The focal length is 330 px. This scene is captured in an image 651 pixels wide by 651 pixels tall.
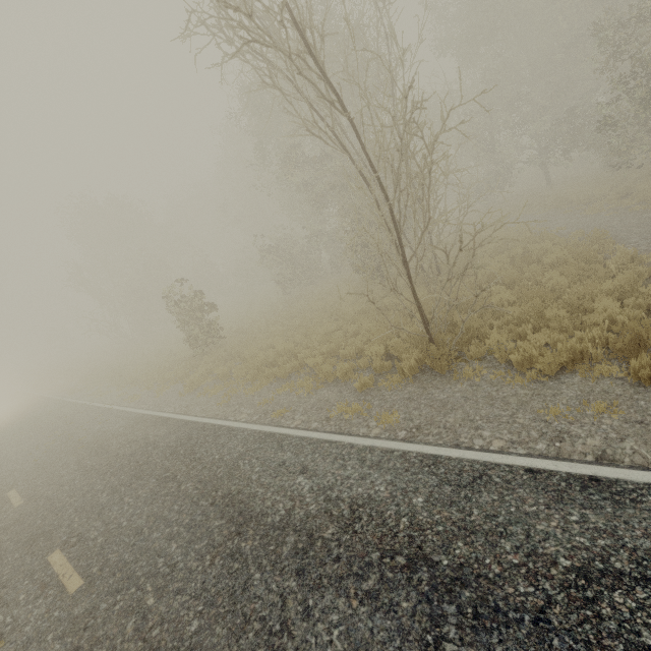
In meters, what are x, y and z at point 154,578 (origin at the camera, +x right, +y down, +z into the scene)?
(-2.26, 3.33, 4.29)

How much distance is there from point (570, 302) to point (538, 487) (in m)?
5.85

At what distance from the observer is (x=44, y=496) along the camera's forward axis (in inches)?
303

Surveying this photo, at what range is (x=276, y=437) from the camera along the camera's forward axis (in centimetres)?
656

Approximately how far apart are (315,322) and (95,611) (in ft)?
33.3

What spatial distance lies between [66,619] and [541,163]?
1226 inches

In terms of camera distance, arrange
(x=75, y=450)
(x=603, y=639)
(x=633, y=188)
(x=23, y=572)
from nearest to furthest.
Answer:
(x=603, y=639), (x=23, y=572), (x=75, y=450), (x=633, y=188)

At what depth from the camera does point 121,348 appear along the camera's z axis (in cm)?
2953

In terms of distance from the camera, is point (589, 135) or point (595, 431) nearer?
point (595, 431)

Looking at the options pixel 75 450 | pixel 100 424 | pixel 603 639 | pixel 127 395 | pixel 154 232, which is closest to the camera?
pixel 603 639

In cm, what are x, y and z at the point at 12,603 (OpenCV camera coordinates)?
(-462, 411, 481)

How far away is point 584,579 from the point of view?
2701 mm

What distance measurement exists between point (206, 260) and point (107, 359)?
1329cm

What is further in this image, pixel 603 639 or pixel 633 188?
pixel 633 188

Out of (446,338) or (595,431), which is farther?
(446,338)

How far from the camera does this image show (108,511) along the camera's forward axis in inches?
242

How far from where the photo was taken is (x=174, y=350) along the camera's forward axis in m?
18.9

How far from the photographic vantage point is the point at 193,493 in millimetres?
5707

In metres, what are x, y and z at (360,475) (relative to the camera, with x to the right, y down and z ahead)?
(0.51, 2.18, 4.73)

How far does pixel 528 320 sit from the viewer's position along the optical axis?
728cm

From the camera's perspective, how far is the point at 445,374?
6746 mm

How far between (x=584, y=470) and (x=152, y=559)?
18.6 ft
